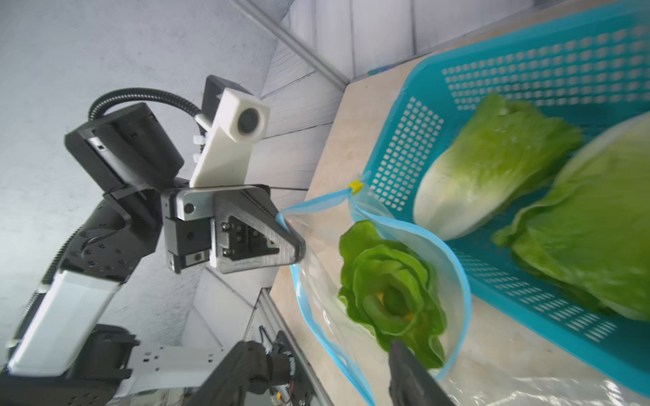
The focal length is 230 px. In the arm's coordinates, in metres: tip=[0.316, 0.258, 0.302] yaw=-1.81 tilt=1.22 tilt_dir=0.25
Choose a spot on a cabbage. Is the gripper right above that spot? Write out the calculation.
Cabbage: pixel (504, 157)
Where the gripper would land: (527, 352)
Offset right in the image ≈ 0.063 m (measured parallel to the ground, though from here the point appears left of the landing spot)
Offset up in the image ≈ 0.164 m
Image right, in the arm's axes = (cos(yaw), sin(yaw)) = (cos(-1.81), sin(-1.81)) = (-0.237, -0.972)
Image up, in the arm's axes = (-sin(yaw), cos(yaw)) = (0.972, -0.237)
Move = offset right × image right + offset up × image up = 0.063 × (-0.237, -0.972) + 0.164 × (0.972, -0.237) = (0.144, -0.100) m
New position = tip + move = (0.316, 0.258) + (0.144, -0.100) = (0.460, 0.158) m
Distance to move = √(0.144² + (-0.100)²) = 0.175 m
Lined up (within 0.02 m)? 0.175 ≥ 0.02, so no
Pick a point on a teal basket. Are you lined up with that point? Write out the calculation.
Teal basket: pixel (574, 64)
Where the gripper would land: (527, 352)
Offset right in the image ≈ 0.140 m
Offset up in the image ≈ 0.236 m
Image right, in the arm's axes = (cos(yaw), sin(yaw)) = (cos(-1.81), sin(-1.81)) = (-0.237, -0.972)
Image up, in the arm's axes = (-sin(yaw), cos(yaw)) = (0.972, -0.237)
Move = offset right × image right + offset up × image up = 0.140 × (-0.237, -0.972) + 0.236 × (0.972, -0.237) = (0.196, -0.192) m
New position = tip + move = (0.316, 0.258) + (0.196, -0.192) = (0.512, 0.066) m
Distance to move = √(0.196² + (-0.192)²) = 0.274 m
Lined up (within 0.02 m)? 0.274 ≥ 0.02, so no
